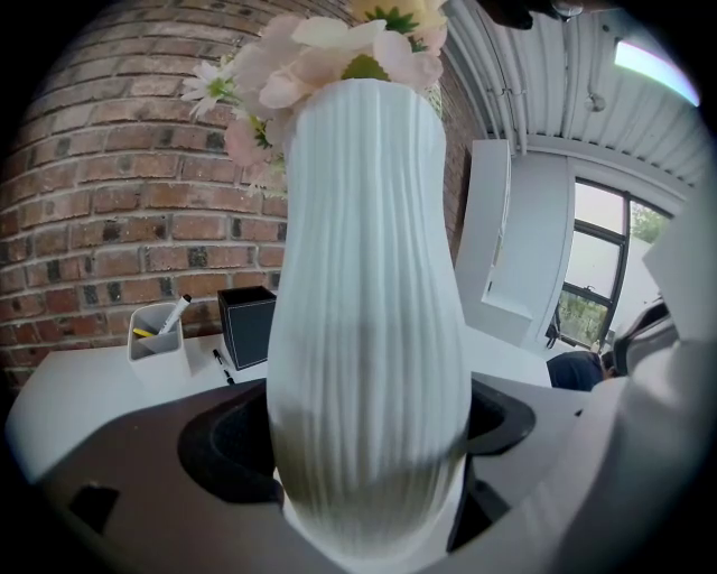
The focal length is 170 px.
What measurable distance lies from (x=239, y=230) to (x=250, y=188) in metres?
0.09

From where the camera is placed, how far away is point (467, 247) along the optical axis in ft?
3.31

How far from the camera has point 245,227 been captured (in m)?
0.30

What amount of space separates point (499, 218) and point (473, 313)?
2.133 ft

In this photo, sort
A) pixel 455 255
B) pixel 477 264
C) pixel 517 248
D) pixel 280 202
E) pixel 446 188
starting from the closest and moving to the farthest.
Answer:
pixel 280 202
pixel 446 188
pixel 477 264
pixel 455 255
pixel 517 248

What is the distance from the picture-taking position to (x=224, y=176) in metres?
0.24

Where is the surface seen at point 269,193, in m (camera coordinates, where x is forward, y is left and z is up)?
(0.314, 0.200, 0.208)

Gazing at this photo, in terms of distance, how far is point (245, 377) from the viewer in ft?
0.73

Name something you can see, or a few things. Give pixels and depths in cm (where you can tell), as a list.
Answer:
- black box (247, 326): 23.0 cm
- vase (364, 303)
- pen cup (155, 326)

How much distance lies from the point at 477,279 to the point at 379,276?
3.939ft

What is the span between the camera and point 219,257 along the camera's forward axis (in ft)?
0.93

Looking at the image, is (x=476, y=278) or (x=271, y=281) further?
(x=476, y=278)

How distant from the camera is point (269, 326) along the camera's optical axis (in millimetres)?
259

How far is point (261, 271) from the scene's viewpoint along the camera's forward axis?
35.6 centimetres

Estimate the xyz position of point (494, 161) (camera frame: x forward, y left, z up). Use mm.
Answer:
(789, -883, 842)

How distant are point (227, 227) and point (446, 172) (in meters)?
1.07

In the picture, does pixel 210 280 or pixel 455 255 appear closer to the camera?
pixel 210 280

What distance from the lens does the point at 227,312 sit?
0.20 meters
